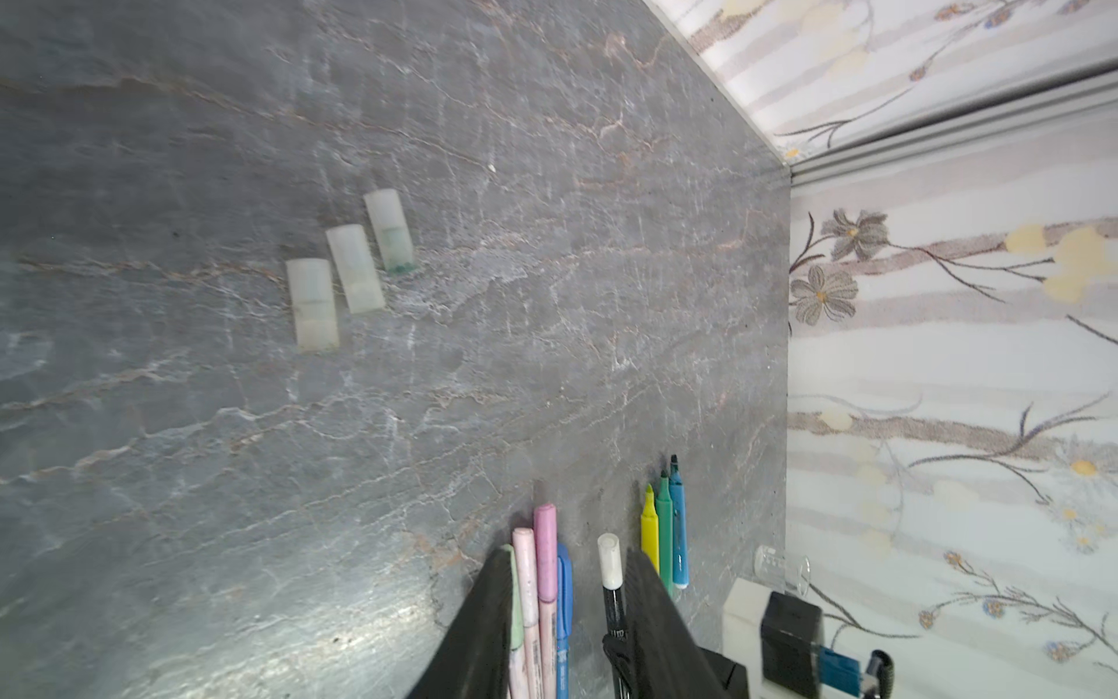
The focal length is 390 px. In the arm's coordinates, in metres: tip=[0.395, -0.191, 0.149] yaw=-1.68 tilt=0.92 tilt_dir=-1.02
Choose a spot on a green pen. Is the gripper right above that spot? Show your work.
Green pen: at (661, 496)
Spot straight below the gripper: (363, 469)
Offset right in the picture ≈ 0.254 m
Offset up in the picture ≈ -0.067 m
Picture right, in the arm's axes = (cos(yaw), sin(yaw)) = (cos(-1.68), sin(-1.68)) = (-0.109, -0.994)
Picture up, in the arm's axes = (-sin(yaw), cos(yaw)) = (0.994, -0.109)
Move = offset right × picture right + offset up × picture up = 0.254 × (-0.109, -0.994) + (-0.067) × (0.994, -0.109) = (-0.094, -0.245) m
New position = tip + move = (0.395, -0.191) + (-0.094, -0.245) = (0.301, -0.436) m
Distance to move = √((-0.094)² + (-0.245)²) = 0.262 m
Lined up (within 0.02 m)? 0.262 ≥ 0.02, so no
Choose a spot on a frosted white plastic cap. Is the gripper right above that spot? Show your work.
Frosted white plastic cap: at (347, 239)
Spot straight below the gripper: (363, 469)
Offset right in the picture ≈ -0.014 m
Offset up in the picture ≈ 0.098 m
Picture right, in the arm's axes = (cos(yaw), sin(yaw)) = (cos(-1.68), sin(-1.68)) = (-0.109, -0.994)
Picture up, in the arm's axes = (-sin(yaw), cos(yaw)) = (0.994, -0.109)
Move = offset right × picture right + offset up × picture up = -0.014 × (-0.109, -0.994) + 0.098 × (0.994, -0.109) = (0.099, 0.003) m
New position = tip + move = (0.395, -0.191) + (0.099, 0.003) = (0.494, -0.188) m
Distance to move = √(0.099² + 0.003²) = 0.099 m
Lined up (within 0.02 m)? 0.099 ≥ 0.02, so no
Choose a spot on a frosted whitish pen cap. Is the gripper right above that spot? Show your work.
Frosted whitish pen cap: at (308, 272)
Spot straight below the gripper: (363, 469)
Offset right in the picture ≈ -0.027 m
Offset up in the picture ≈ 0.083 m
Picture right, in the arm's axes = (cos(yaw), sin(yaw)) = (cos(-1.68), sin(-1.68)) = (-0.109, -0.994)
Picture up, in the arm's axes = (-sin(yaw), cos(yaw)) = (0.994, -0.109)
Move = offset right × picture right + offset up × picture up = -0.027 × (-0.109, -0.994) + 0.083 × (0.994, -0.109) = (0.085, 0.018) m
New position = tip + move = (0.395, -0.191) + (0.085, 0.018) = (0.480, -0.173) m
Distance to move = √(0.085² + 0.018²) = 0.087 m
Lined up (within 0.02 m)? 0.087 ≥ 0.02, so no
